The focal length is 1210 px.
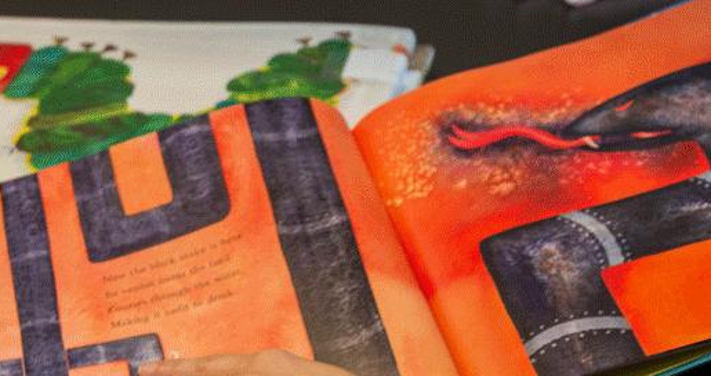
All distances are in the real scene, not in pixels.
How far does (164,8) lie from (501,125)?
16.7 inches

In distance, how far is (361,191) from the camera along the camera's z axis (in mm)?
759

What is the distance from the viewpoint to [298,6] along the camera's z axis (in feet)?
3.60

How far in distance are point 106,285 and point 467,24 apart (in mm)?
457

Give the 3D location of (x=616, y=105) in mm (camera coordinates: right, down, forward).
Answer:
(171, -54, 789)

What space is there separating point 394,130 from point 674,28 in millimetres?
209

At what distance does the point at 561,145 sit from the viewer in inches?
30.2

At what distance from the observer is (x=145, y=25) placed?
1023 mm

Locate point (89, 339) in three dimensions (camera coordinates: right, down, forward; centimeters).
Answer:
(-15, 9, 70)

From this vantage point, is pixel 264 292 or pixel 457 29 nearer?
pixel 264 292

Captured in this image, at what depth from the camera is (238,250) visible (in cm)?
73

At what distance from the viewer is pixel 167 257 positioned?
29.1 inches

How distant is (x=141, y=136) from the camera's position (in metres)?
0.82

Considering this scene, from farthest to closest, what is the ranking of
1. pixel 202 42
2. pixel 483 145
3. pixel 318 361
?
1. pixel 202 42
2. pixel 483 145
3. pixel 318 361

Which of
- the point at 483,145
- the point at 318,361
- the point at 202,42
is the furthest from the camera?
the point at 202,42

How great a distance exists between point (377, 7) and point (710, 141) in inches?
16.6

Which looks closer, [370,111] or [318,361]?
[318,361]

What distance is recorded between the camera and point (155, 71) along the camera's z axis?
0.95 m

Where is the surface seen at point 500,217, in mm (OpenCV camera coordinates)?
(87, 18, 722)

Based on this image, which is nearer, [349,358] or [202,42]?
[349,358]

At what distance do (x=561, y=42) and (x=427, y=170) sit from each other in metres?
0.31

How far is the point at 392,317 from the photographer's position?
687mm

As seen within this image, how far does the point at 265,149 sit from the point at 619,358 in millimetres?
274
